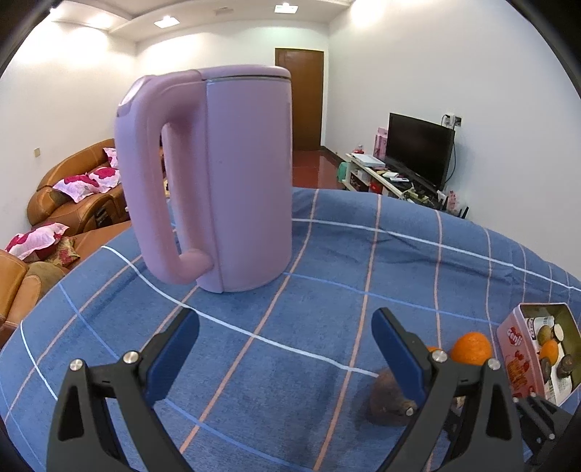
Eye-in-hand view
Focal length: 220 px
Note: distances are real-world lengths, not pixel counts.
| Distance (pixel column 316, row 228, pixel column 421, row 191) | 1.417 m |
| distance camera to pixel column 373, row 283 | 0.239 m |
| pixel column 234, row 341 distance from viewpoint | 0.181 m |
| distance camera to pixel column 421, row 191 | 1.310 m |
| pixel column 159, row 168 distance to camera | 0.112 m |
| distance from camera to pixel column 355, row 292 | 0.229 m |
| pixel column 316, row 228 depth value | 0.299 m |
| depth to pixel column 403, row 163 | 1.565 m |
